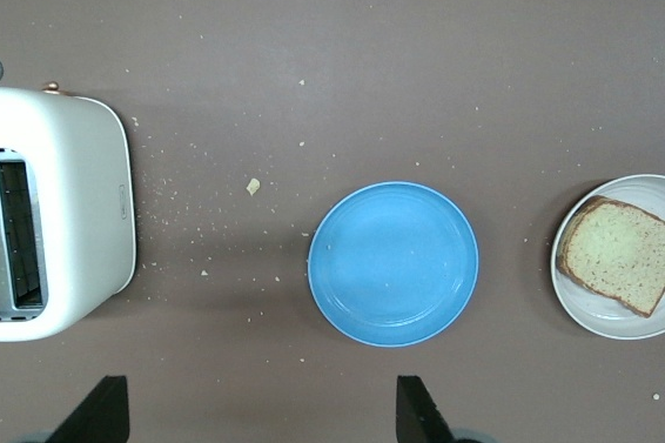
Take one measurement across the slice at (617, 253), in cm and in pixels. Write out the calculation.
Real size ≈ 10.6 cm
Edge pixels: (599, 292), (640, 209)
Size in the image = √((640 - 599)² + (292 - 209)²) = 93 px
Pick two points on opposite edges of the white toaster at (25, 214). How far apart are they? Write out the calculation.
Real size ≈ 21.2 cm
Edge pixels: (14, 89), (36, 337)
Size in the image = √((36 - 14)² + (337 - 89)²) = 249 px
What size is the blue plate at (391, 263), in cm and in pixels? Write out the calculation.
Real size ≈ 19.8 cm
Edge pixels: (308, 264), (477, 264)
Size in the image = 477 - 308 = 169 px
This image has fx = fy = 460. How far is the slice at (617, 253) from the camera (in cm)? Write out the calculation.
Distance = focal length · real size / size in the image = 460 · 10.6 / 93 = 52.4 cm
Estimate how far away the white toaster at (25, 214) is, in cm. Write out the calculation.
Distance = focal length · real size / size in the image = 460 · 21.2 / 249 = 39.2 cm
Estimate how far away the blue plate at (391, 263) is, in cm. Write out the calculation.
Distance = focal length · real size / size in the image = 460 · 19.8 / 169 = 53.9 cm
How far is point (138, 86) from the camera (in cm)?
52.0
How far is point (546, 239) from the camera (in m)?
0.549
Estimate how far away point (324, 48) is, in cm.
51.4
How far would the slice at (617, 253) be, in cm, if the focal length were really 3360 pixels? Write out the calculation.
Distance = focal length · real size / size in the image = 3360 · 10.6 / 93 = 383.0 cm
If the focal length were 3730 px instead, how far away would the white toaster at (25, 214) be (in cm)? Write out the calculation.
Distance = focal length · real size / size in the image = 3730 · 21.2 / 249 = 317.6 cm
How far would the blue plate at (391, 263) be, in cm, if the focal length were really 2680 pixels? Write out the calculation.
Distance = focal length · real size / size in the image = 2680 · 19.8 / 169 = 314.0 cm
